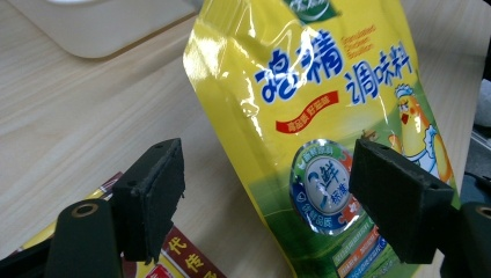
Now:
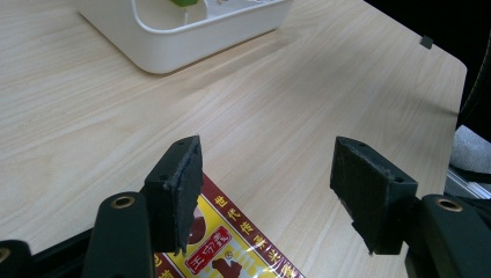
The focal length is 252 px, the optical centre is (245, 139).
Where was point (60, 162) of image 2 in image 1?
out of view
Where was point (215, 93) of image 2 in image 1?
[172, 75]
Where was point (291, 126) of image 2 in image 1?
hidden
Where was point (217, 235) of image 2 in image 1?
[152, 277]
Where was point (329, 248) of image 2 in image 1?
hidden
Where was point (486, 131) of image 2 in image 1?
out of view
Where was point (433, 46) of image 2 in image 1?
out of view
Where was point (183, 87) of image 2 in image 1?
[130, 72]
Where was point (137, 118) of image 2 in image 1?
[67, 119]
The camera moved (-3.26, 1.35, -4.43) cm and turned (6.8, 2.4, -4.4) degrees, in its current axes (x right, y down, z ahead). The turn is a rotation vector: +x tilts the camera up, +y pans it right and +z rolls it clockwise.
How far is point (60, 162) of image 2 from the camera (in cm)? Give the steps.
Same point in image 1: out of view, so can't triangulate
Depth: about 16.3 cm
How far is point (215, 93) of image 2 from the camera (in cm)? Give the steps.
Same point in image 1: (172, 75)
Lens distortion: small
Without the rotation = (172, 75) rotated by (-6.8, -2.4, 4.4) degrees = (166, 100)
Parallax in x = 166 - 215 = -49 px
Pixels from centre = 166 - 245 = -79 px
Depth = (focal length * move right - pixels from centre * move ahead) / parallax = (252 * (-3.26) - (-79) * (-4.43)) / (-49) = (-821.52 - 349.97) / (-49) = -1171.49 / (-49) = 23.9 cm
